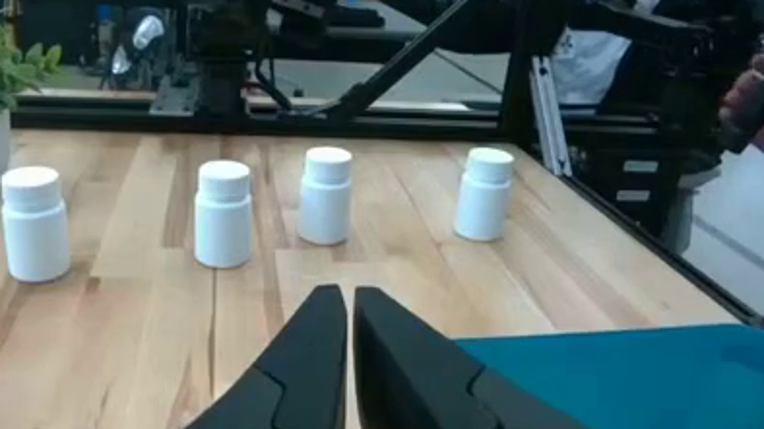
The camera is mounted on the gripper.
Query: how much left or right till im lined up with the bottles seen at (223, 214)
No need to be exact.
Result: left: 6 cm
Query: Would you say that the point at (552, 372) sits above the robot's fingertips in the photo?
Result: no
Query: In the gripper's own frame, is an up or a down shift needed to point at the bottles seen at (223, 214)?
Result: down
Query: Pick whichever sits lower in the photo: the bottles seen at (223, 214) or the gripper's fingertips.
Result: the gripper's fingertips
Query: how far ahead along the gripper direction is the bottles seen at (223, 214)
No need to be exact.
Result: 34 cm
